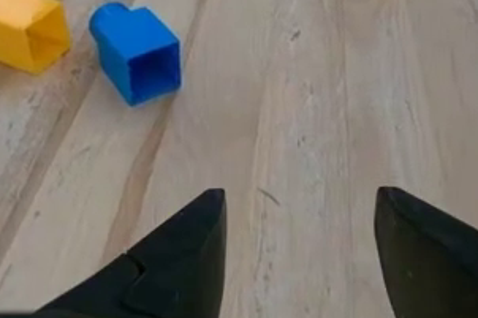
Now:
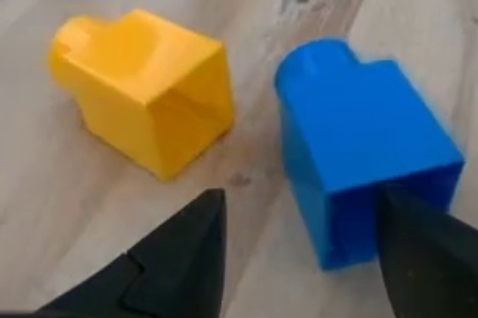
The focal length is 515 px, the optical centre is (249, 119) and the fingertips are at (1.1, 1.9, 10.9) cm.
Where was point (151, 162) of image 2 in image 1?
[27, 65]
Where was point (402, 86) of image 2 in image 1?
[151, 17]
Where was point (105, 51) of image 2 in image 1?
out of view
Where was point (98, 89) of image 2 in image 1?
out of view
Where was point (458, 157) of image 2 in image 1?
[176, 40]
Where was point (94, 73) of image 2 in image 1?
out of view
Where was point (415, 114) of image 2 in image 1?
[157, 27]
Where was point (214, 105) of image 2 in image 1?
[59, 38]
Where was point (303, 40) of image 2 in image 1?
[104, 2]
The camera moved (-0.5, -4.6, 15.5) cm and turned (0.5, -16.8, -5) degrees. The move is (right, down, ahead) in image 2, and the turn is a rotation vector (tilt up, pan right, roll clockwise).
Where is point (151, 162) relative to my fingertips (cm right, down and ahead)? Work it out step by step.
Match in image 1: (27, 65)
Lens distortion: small
Without the rotation = (27, 65) rotated by (-0.5, 16.8, 5) degrees = (195, 62)
Disparity in y = 62 − 162 = -100 px
Pixels from centre = 62 − 119 = -57 px
Depth = (focal length × move down − pixels from centre × move ahead) / disparity = (515 × (-4.6) − (-57) × 15.5) / (-100) = (-2369 − (-883.5)) / (-100) = -1485.5 / (-100) = 14.9 cm
Right of the camera = (x − centre x) × depth / focal length = (151 − 249) × 14.9 / 515 = -2.8 cm
Down from the camera = (y − centre y) × depth / focal length = (162 − 119) × 14.9 / 515 = 1.2 cm
From the fingertips = (right, down, depth) − fingertips = (-2.8, 1.2, 14.9) − (1.1, 1.9, 10.9) = (-3.9, -0.7, 4.0) cm
Between the fingers? no
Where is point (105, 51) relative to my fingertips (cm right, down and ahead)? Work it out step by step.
Match in image 1: out of view, so can't triangulate
Estimated depth ≈ 14.8 cm
Right of the camera = (x − centre x) × depth / focal length = (105 − 249) × 14.8 / 515 = -4.1 cm
Down from the camera = (y − centre y) × depth / focal length = (51 − 119) × 14.8 / 515 = -2.0 cm
From the fingertips = (right, down, depth) − fingertips = (-4.1, -2.0, 14.8) − (1.1, 1.9, 10.9) = (-5.2, -3.9, 3.9) cm
Between the fingers? no
